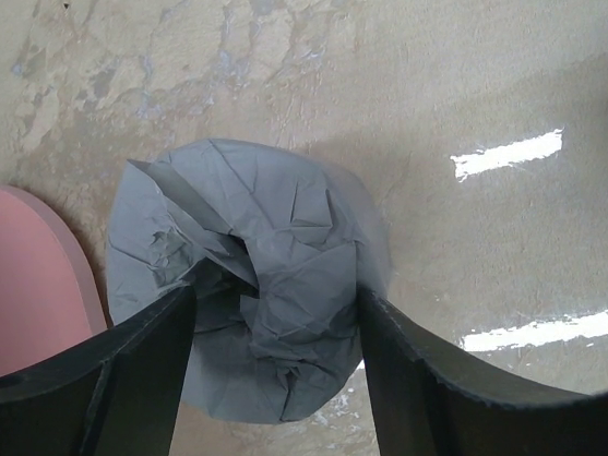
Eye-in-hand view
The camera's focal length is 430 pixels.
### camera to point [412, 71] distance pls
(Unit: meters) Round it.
Point [412, 71] sits about 0.23 m away.

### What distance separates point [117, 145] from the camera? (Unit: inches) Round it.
11 in.

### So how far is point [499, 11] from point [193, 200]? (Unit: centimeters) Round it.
19 cm

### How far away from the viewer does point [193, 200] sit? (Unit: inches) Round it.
The depth is 6 in.

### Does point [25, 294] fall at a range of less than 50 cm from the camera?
yes

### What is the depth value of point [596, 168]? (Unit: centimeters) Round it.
It's roughly 21 cm from the lens.

